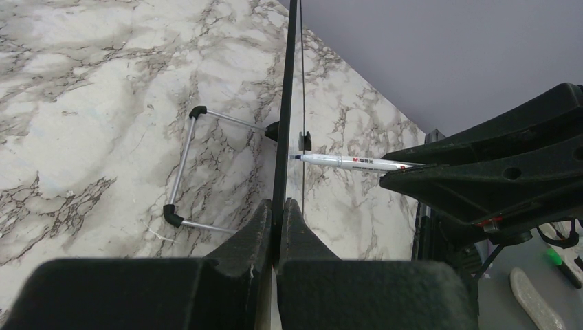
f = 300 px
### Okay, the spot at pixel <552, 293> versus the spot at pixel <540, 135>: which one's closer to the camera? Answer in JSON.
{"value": "spot at pixel <540, 135>"}

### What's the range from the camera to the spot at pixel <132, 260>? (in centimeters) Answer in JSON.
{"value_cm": 3.4}

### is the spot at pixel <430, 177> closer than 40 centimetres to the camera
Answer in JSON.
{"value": true}

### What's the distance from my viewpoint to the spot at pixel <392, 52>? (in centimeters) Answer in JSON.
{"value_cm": 67.6}

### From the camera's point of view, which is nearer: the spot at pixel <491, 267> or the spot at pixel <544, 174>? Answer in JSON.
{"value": "spot at pixel <544, 174>"}

